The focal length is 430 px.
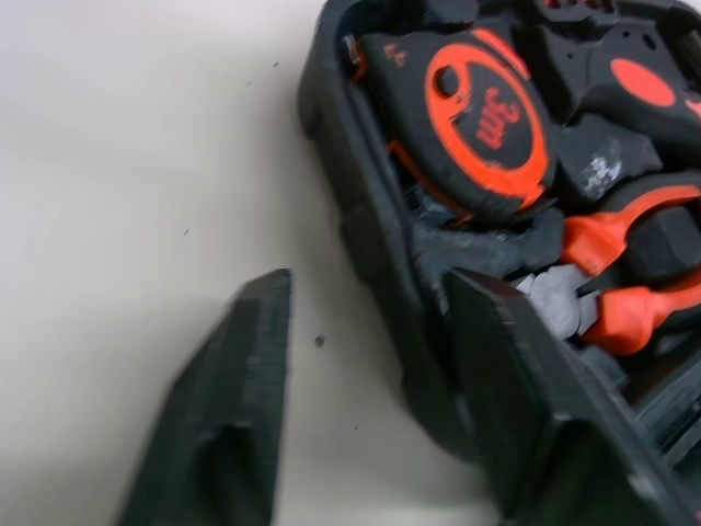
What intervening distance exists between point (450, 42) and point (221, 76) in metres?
0.064

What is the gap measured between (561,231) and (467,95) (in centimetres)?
4.8

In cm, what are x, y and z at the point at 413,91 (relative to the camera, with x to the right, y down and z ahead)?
(1.6, -4.3, 10.8)

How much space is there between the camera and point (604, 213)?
13.0 cm

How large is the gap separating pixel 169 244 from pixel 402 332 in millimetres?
60

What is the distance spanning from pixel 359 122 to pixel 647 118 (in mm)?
106

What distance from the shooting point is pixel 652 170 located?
14.5 cm

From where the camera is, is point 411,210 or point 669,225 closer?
point 411,210

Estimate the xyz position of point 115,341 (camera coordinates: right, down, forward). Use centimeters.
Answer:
(-5.2, 1.7, 9.4)

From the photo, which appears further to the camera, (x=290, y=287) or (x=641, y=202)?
(x=641, y=202)

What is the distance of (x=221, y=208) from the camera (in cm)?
10.9

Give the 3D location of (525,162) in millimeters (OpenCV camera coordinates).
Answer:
(48, -27, 118)

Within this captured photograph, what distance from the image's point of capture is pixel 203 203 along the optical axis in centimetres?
10.8

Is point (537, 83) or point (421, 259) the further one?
point (537, 83)

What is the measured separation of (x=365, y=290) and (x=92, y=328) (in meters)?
0.064

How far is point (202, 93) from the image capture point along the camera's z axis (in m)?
0.116

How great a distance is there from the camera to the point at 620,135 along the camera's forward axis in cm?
14.0

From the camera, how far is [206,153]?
0.112m

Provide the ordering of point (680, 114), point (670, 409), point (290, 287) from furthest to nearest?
point (680, 114) → point (670, 409) → point (290, 287)

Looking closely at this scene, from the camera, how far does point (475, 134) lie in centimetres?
11.2

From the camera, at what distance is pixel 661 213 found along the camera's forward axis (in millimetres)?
140

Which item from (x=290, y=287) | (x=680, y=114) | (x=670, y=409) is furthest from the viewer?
(x=680, y=114)

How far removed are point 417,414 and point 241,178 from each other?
0.076 m
